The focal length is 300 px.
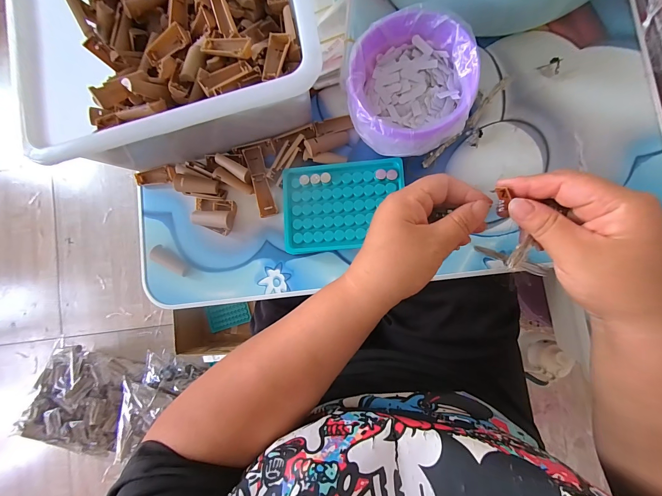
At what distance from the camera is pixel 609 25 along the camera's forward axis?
0.323 meters

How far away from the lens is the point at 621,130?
309mm

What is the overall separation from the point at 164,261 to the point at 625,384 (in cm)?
44.7

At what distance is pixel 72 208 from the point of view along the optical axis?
3.369 ft

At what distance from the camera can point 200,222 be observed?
0.356 metres

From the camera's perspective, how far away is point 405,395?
0.298m

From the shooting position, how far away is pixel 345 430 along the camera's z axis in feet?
0.706

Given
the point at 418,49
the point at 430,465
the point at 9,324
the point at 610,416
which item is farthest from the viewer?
the point at 9,324

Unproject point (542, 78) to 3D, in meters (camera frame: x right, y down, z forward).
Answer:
(0.230, -0.185, 0.326)

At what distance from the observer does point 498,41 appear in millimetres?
338

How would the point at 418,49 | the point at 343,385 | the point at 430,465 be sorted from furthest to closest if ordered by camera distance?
the point at 343,385
the point at 418,49
the point at 430,465

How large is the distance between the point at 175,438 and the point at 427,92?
0.364 m

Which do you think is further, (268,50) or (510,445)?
(268,50)

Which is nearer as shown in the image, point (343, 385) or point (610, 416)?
point (610, 416)

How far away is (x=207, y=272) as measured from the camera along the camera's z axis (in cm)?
36.1

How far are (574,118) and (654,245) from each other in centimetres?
20.6

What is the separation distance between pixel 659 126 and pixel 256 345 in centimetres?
45.0

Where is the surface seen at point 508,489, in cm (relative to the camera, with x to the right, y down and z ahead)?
(10.2, 13.9, 17.3)

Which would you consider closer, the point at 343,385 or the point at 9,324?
the point at 343,385

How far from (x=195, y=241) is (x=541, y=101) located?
42.1 cm

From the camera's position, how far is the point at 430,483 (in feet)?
0.614

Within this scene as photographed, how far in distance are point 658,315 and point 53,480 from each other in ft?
5.362

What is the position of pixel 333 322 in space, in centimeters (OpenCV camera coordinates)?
(0.2, 5.4, 21.7)
